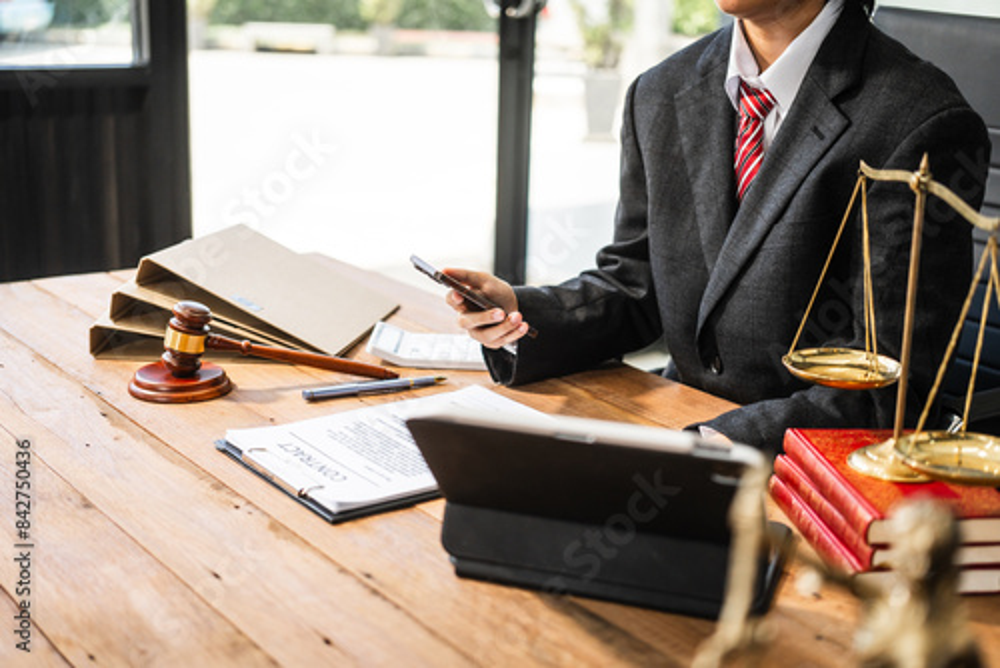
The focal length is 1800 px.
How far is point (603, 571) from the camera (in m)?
1.217
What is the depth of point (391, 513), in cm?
133.2
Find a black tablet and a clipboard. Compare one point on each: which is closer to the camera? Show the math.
Black tablet: pixel (589, 507), depth ≈ 120.4 cm
Clipboard: pixel (313, 503), depth ≈ 133.5 cm
Compare the depths: 120.4 < 133.5
Closer: black tablet
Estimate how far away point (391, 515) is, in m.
1.328
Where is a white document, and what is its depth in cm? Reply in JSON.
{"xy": [359, 451], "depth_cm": 142.2}
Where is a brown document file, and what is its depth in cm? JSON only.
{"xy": [243, 299], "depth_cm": 169.0}
